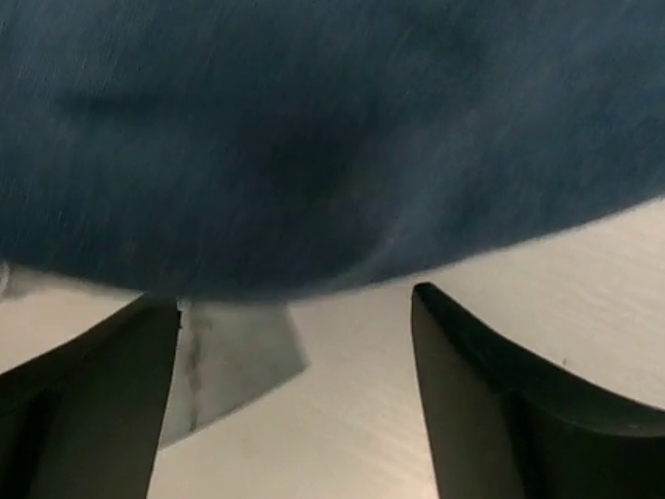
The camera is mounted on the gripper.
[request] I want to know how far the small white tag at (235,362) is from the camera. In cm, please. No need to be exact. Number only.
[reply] 23
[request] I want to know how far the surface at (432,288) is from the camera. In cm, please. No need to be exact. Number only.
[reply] 14
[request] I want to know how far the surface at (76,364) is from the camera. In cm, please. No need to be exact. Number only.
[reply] 10
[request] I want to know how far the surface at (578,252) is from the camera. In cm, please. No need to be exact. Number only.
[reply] 21
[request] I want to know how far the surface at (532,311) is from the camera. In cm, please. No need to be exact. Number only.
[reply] 21
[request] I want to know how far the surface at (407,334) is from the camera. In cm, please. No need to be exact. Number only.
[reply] 22
